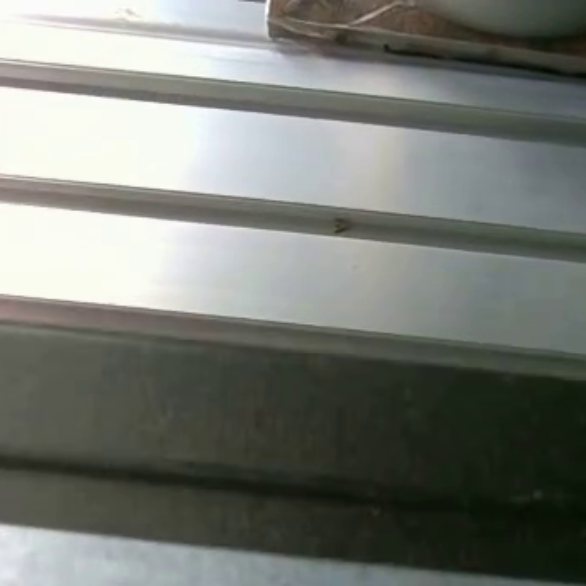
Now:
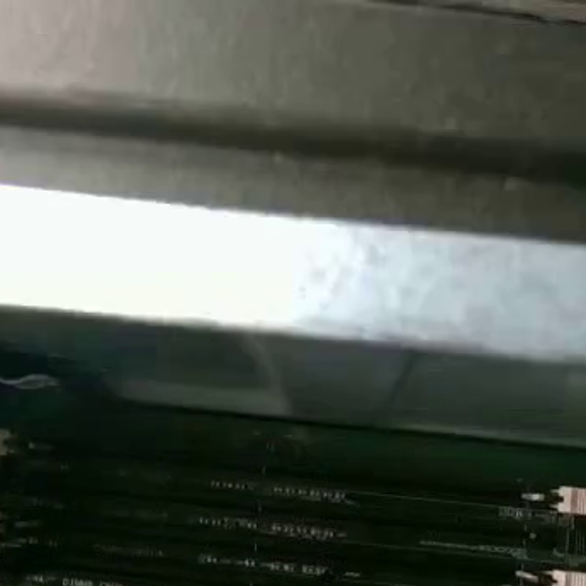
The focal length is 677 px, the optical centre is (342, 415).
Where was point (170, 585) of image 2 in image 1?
out of view
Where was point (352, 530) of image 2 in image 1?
out of view
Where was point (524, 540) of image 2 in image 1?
out of view
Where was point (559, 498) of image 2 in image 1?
hidden
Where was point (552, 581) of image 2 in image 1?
out of view
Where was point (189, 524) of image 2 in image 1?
out of view
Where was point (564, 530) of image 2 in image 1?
out of view
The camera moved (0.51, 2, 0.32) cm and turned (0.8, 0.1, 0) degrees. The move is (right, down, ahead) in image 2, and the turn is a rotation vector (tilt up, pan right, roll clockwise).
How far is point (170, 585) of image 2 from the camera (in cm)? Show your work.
Match in image 1: out of view, so can't triangulate
Depth by eye ≈ 17.9 cm
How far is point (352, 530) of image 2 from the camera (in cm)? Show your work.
Match in image 1: out of view, so can't triangulate
Depth by eye ≈ 18.0 cm
